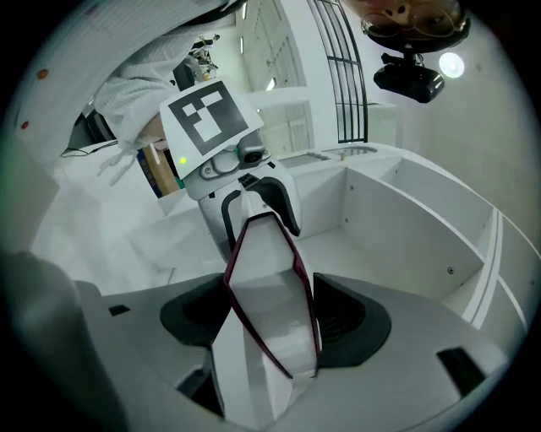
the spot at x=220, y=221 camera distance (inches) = 5.2
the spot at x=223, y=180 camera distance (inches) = 4.9
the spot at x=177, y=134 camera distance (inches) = 3.0
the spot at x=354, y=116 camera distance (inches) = 72.1
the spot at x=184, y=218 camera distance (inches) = 13.4
